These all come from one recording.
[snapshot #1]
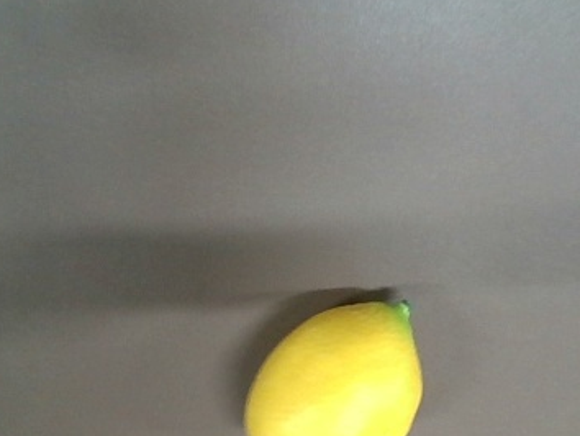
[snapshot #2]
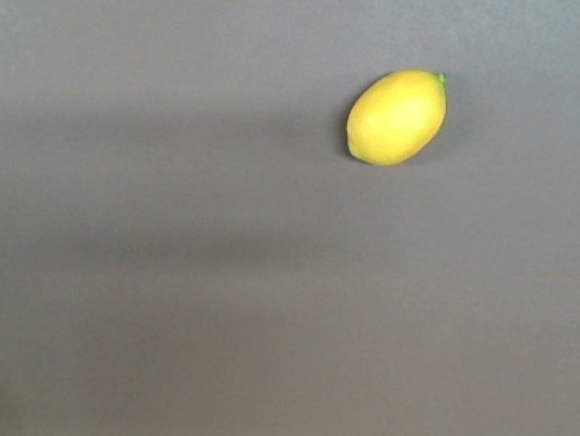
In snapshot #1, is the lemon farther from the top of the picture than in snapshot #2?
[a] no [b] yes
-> b
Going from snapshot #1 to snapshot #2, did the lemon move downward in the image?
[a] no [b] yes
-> a
